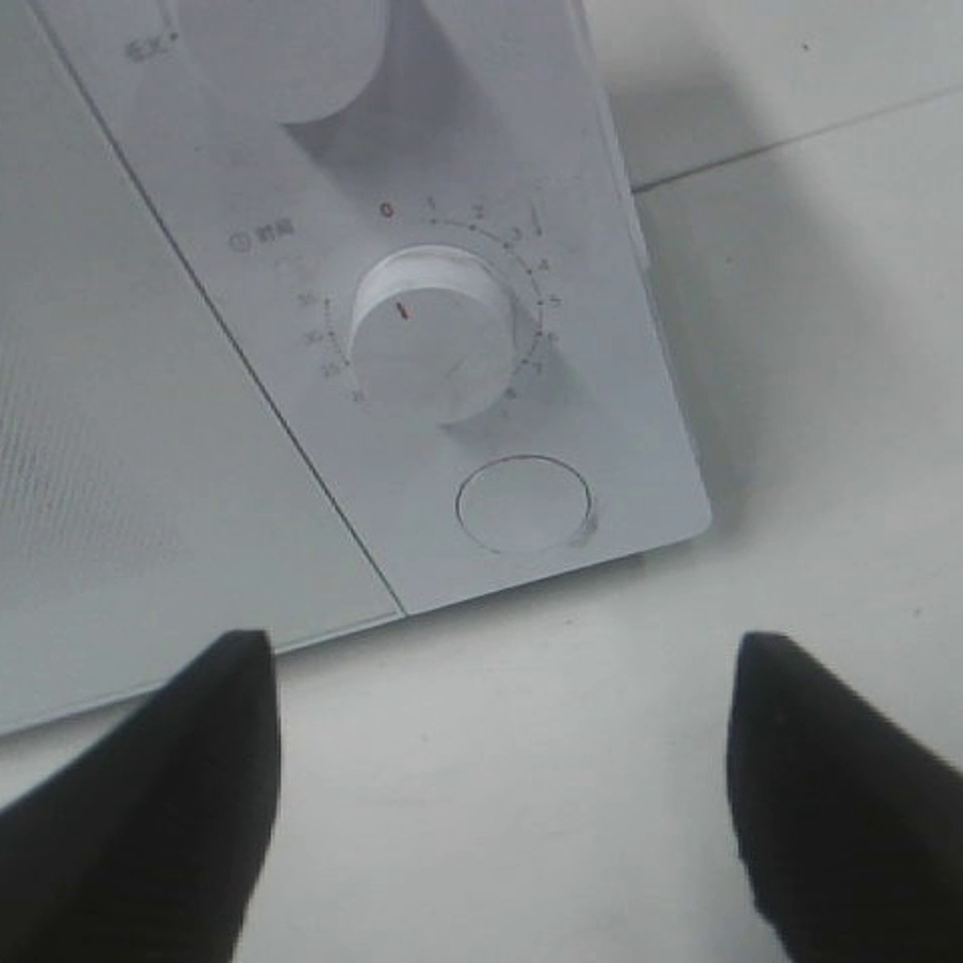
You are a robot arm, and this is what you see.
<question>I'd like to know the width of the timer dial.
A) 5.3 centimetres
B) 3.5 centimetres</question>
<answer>B</answer>
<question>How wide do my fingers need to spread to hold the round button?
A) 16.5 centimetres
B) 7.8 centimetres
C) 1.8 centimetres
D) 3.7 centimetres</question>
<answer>D</answer>
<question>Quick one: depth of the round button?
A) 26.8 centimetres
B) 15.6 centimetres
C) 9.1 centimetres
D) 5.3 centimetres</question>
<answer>A</answer>
